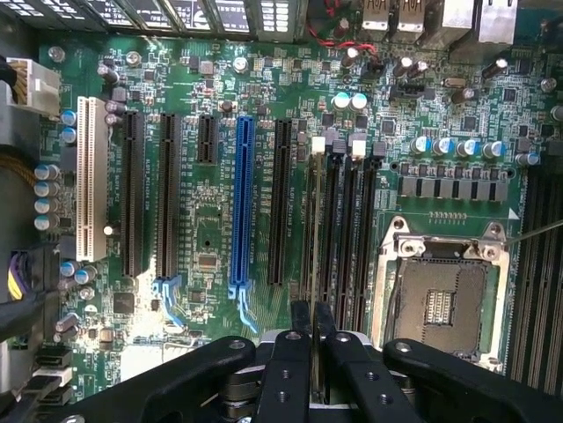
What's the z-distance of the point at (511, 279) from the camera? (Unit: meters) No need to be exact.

About 0.20m

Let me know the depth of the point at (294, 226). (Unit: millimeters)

About 194mm

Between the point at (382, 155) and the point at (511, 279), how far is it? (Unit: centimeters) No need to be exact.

About 11cm

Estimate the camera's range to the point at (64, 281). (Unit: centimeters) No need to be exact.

About 18cm

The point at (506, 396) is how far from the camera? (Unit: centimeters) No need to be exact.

About 8cm

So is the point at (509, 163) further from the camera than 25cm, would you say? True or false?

False

